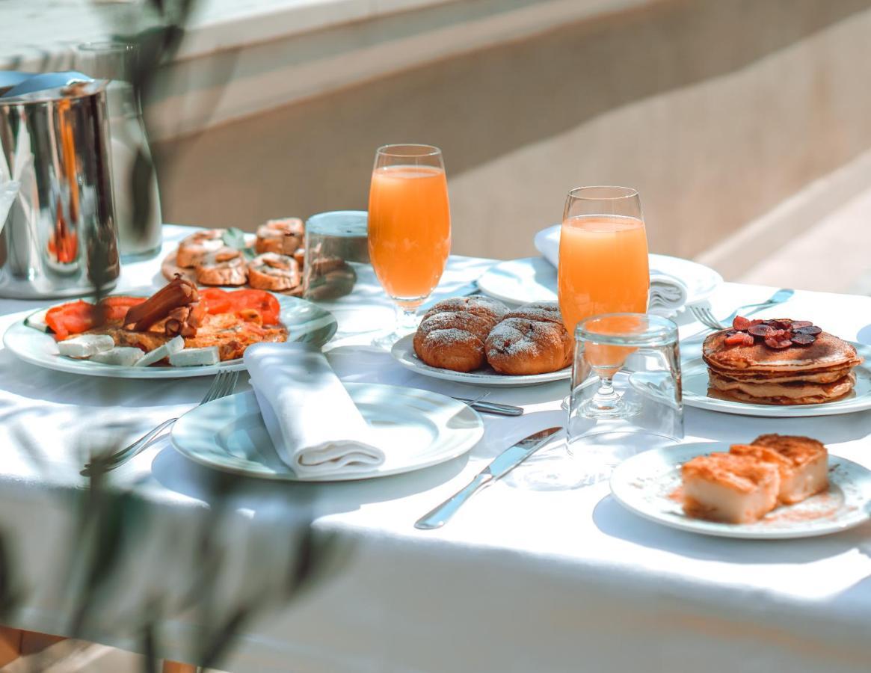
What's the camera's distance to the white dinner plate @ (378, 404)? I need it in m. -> The range from the camera to the white dinner plate @ (378, 404) is 1.37 m.
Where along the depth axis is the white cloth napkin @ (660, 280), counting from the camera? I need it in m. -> The white cloth napkin @ (660, 280) lies at roughly 1.66 m from the camera.
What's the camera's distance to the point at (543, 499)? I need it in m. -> The point at (543, 499) lies at roughly 1.20 m from the camera.
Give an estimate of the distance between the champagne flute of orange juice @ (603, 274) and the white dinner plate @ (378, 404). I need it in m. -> Taking depth into account, the champagne flute of orange juice @ (603, 274) and the white dinner plate @ (378, 404) are 0.25 m apart.
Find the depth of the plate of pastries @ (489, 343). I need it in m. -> The distance between the lens and the plate of pastries @ (489, 343) is 1.44 m.
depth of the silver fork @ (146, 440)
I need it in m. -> From the lens, the silver fork @ (146, 440) is about 1.30 m away.
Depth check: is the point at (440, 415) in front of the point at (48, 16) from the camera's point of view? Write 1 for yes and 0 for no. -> 0
